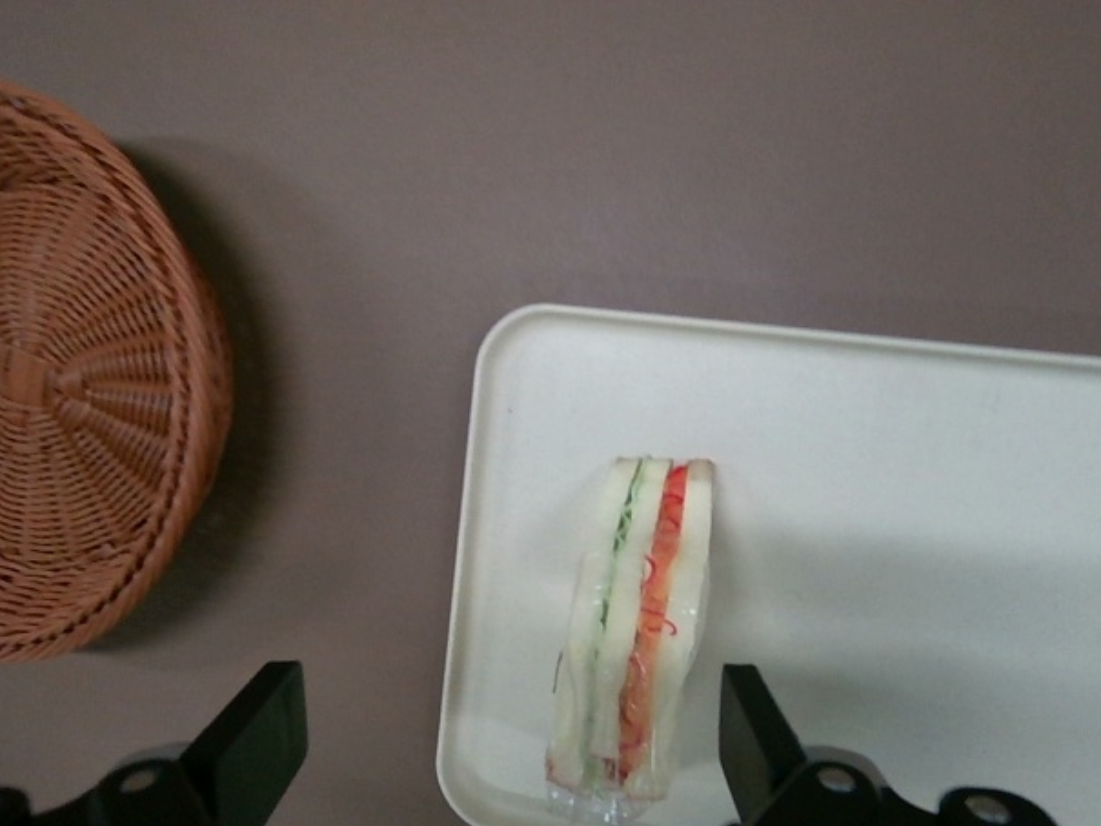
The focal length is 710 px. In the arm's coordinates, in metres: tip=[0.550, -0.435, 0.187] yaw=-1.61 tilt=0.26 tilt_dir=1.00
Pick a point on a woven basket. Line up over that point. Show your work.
Woven basket: pixel (106, 359)
Spot straight below the gripper: (611, 560)
Error right in the image ~ -0.279 m
Error up in the image ~ 0.095 m
Image right, in the arm's axes = (cos(yaw), sin(yaw)) = (cos(-1.61), sin(-1.61)) = (-0.039, -0.999)
Image up, in the arm's axes = (-sin(yaw), cos(yaw)) = (0.999, -0.039)
Move = error right * image right + error up * image up = -0.279 * (-0.039, -0.999) + 0.095 * (0.999, -0.039) = (0.106, 0.275) m
New position = tip + move = (0.550, -0.435) + (0.106, 0.275) = (0.656, -0.160) m
Length of the move = sqrt(0.106**2 + 0.275**2) = 0.295 m
Lined up to begin with (within 0.02 m)? 0.295 >= 0.02, so no
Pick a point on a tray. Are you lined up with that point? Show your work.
Tray: pixel (932, 544)
Spot straight below the gripper: (611, 560)
Error right in the image ~ 0.135 m
Error up in the image ~ 0.001 m
Image right, in the arm's axes = (cos(yaw), sin(yaw)) = (cos(-1.61), sin(-1.61)) = (-0.039, -0.999)
Image up, in the arm's axes = (-sin(yaw), cos(yaw)) = (0.999, -0.039)
Move = error right * image right + error up * image up = 0.135 * (-0.039, -0.999) + 0.001 * (0.999, -0.039) = (-0.004, -0.135) m
New position = tip + move = (0.550, -0.435) + (-0.004, -0.135) = (0.546, -0.570) m
Length of the move = sqrt((-0.004)**2 + (-0.135)**2) = 0.135 m
Lined up (within 0.02 m)? 0.135 >= 0.02, so no
